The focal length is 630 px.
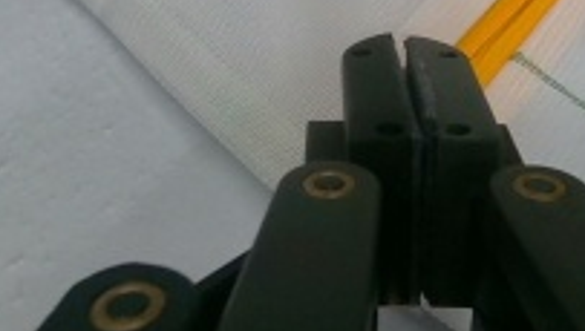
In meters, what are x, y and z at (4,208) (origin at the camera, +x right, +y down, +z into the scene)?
(-0.055, 0.008, 0.128)

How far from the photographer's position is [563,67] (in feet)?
0.41

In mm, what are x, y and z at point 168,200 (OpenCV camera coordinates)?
(-23, 6, 125)

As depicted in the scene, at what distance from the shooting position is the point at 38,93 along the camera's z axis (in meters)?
0.13

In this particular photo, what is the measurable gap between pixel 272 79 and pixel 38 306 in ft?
0.20

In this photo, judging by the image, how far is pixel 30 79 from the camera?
0.13 meters

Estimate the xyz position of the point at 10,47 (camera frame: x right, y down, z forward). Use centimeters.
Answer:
(-5.7, -2.4, 13.1)

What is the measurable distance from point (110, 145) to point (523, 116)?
8.3cm

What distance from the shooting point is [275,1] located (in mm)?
131

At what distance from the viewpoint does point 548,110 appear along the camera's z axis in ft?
0.40

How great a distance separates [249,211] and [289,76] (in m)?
0.03

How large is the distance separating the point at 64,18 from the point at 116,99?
0.069ft

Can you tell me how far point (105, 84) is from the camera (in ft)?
0.43

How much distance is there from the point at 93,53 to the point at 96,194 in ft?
0.10

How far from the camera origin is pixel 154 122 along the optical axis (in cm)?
12.7

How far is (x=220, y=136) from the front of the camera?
0.13 m

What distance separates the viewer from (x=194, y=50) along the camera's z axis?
0.429 ft
